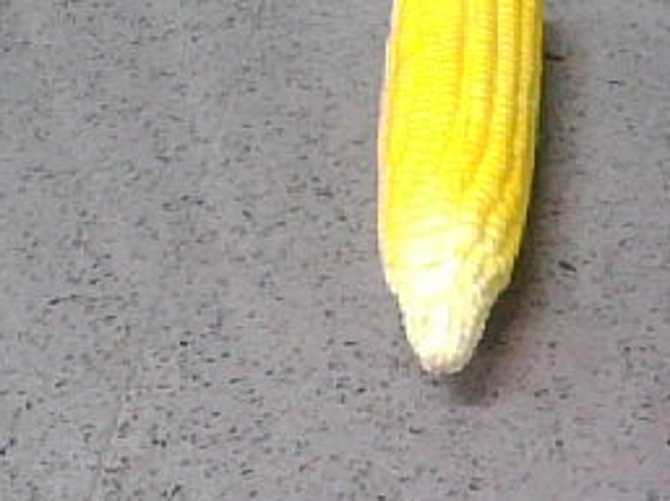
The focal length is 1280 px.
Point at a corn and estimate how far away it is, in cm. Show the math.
Pixel: (465, 45)
Opposite edges: (378, 145), (534, 158)
Size in the image = √((534 - 378)² + (158 - 145)²) = 157 px
Physical size ≈ 4.6 cm
Depth = focal length · physical size / size in the image = 1280 · 4.6 / 157 = 37.5 cm
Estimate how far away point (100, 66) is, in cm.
46.7
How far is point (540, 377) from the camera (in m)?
0.36
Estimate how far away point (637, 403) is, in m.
0.36
